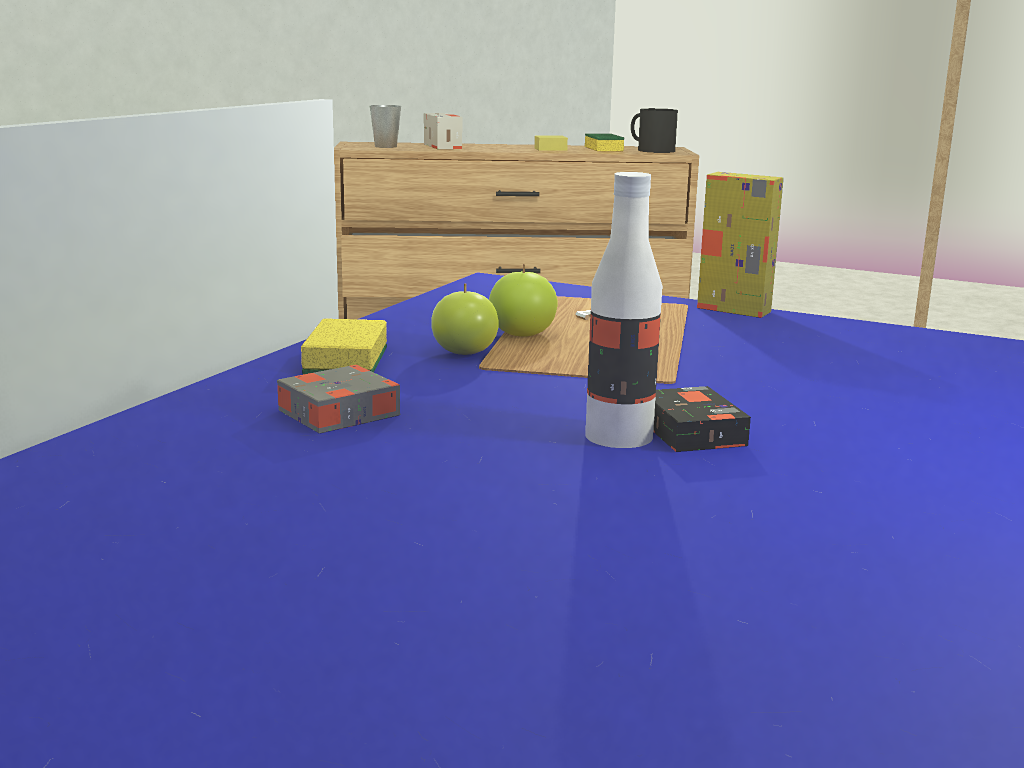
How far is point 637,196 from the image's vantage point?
3.025 ft

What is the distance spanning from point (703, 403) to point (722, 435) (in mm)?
43

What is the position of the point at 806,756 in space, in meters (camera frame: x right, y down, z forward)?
(0.148, 0.187, 0.566)

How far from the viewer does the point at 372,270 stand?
2.630 meters

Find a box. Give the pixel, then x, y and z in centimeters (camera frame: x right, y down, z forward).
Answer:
(739, 243), at (28.5, -17.6, 141.0)

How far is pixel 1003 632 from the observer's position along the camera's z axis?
2.253ft

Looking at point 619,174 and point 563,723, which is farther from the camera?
point 619,174

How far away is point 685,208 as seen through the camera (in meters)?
2.717

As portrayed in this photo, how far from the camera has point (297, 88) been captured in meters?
5.029

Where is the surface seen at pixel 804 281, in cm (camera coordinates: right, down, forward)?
(138.3, -48.5, 531.7)

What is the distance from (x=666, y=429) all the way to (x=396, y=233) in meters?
1.914

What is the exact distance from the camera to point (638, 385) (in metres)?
0.958

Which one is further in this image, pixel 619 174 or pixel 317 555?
pixel 619 174

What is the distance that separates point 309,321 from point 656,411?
85.2cm

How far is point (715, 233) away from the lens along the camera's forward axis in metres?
1.423

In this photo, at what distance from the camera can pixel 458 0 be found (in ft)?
18.471

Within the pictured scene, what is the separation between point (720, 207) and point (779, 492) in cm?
60.9

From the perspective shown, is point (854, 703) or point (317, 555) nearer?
point (854, 703)
